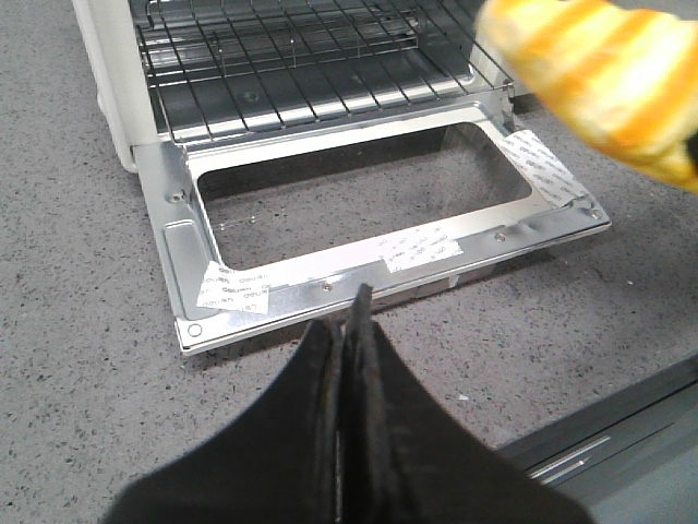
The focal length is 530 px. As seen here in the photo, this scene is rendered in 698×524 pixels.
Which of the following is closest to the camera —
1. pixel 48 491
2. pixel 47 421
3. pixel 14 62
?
pixel 48 491

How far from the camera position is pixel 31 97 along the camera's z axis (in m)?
0.460

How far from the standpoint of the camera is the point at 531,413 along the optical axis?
0.301 meters

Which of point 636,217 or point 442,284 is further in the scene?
point 636,217

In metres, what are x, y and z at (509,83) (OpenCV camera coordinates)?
(0.135, -0.130, 0.455)

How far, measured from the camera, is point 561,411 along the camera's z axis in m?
0.304

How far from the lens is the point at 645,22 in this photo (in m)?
0.242

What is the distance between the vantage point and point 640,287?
14.58 inches

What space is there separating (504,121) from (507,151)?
0.034 metres

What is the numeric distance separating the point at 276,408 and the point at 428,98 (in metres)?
0.390

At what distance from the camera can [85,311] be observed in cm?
32.1

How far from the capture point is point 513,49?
263 mm

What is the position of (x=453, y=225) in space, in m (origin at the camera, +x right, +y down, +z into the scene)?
(0.067, -0.008, 0.348)

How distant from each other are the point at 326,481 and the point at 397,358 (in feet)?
0.100

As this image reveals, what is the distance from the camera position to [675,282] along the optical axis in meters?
0.376

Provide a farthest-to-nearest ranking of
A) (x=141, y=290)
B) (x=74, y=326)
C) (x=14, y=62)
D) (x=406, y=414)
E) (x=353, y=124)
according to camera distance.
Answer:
(x=14, y=62) → (x=353, y=124) → (x=141, y=290) → (x=74, y=326) → (x=406, y=414)

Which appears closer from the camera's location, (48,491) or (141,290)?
(48,491)

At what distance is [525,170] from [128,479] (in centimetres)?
31.6

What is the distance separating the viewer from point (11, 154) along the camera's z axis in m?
0.409

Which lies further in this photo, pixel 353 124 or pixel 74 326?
pixel 353 124

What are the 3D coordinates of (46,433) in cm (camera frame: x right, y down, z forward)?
(-15.3, 9.9, 27.2)

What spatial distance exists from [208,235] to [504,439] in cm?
20.3

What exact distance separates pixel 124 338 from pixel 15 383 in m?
0.057
